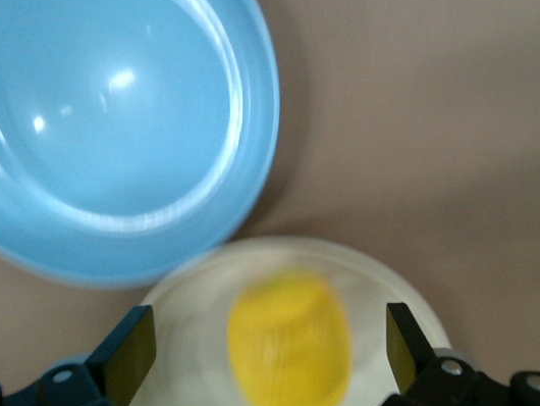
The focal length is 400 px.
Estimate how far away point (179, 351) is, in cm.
22.3
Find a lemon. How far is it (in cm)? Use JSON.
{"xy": [288, 340], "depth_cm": 19.4}
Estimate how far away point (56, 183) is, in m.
0.219
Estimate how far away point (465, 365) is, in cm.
10.4
